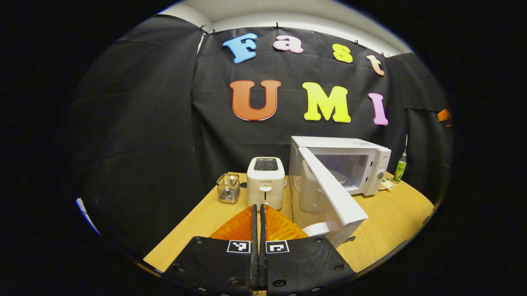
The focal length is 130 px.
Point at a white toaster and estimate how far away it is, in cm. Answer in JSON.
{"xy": [266, 181], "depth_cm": 37.2}
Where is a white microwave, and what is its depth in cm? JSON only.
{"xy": [370, 158], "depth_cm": 38.3}
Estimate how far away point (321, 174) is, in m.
0.195
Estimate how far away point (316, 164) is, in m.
0.243
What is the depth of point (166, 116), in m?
0.529
